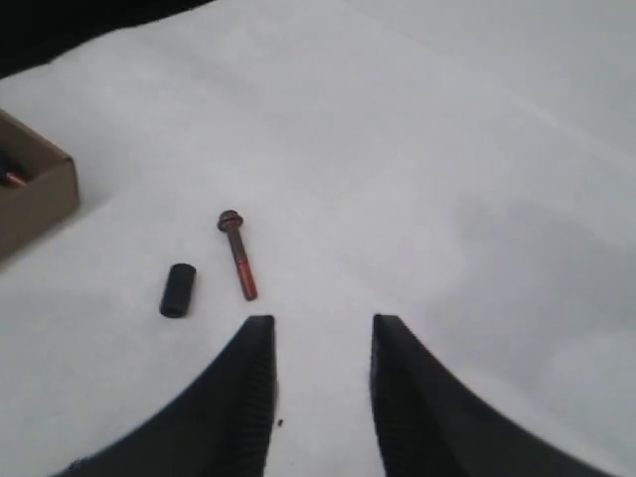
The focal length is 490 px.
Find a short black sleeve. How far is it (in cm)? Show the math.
Pixel: (177, 290)
Edges: (171, 318), (185, 263)
Apparent size = √((185 − 171)² + (318 − 263)²) = 57 px
Physical size ≈ 3.6 cm
Depth = focal length × physical size / apparent size = 490 × 3.6 / 57 = 30.9 cm
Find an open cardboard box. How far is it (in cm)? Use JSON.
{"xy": [35, 194], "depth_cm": 31.1}
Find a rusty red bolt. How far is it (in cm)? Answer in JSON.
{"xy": [237, 254], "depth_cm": 33.8}
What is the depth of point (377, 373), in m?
0.109
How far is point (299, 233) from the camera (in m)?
0.381
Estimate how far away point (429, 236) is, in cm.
41.2
